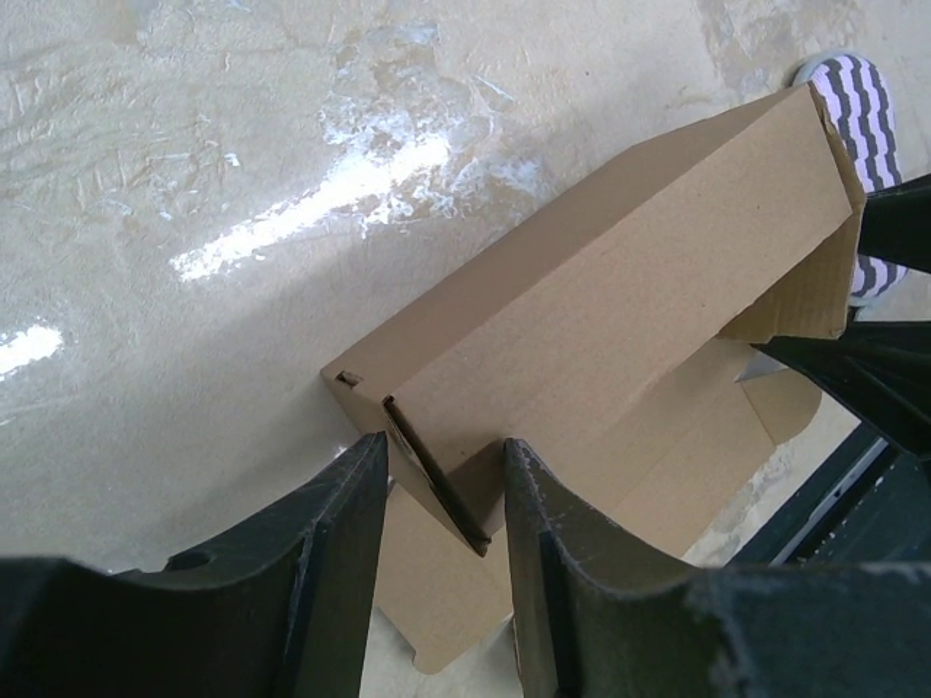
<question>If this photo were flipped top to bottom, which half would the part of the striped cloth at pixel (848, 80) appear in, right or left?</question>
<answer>right</answer>
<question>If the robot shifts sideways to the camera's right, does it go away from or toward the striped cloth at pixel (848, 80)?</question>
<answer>toward</answer>
